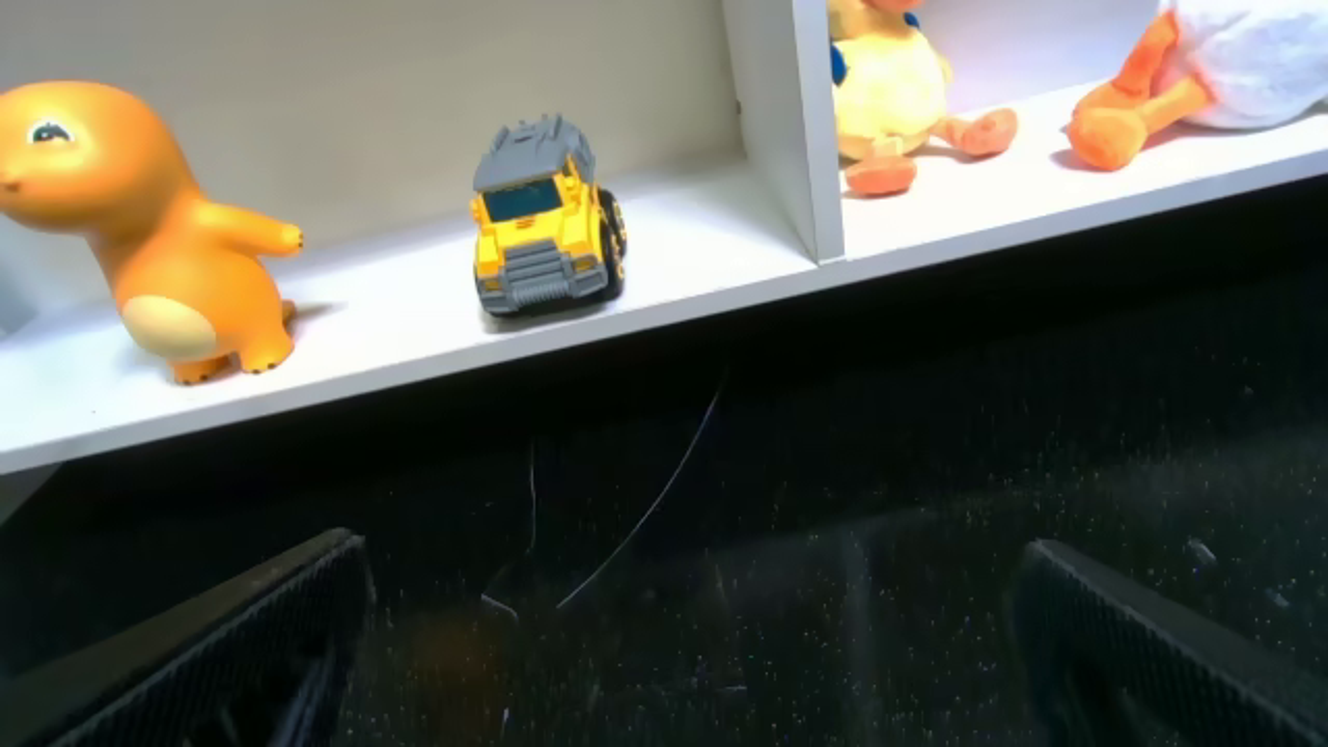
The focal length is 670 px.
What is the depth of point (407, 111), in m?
0.430
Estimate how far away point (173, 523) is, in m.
0.405
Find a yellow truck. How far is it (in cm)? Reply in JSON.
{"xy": [544, 218], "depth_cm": 28.9}
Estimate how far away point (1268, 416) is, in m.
0.292
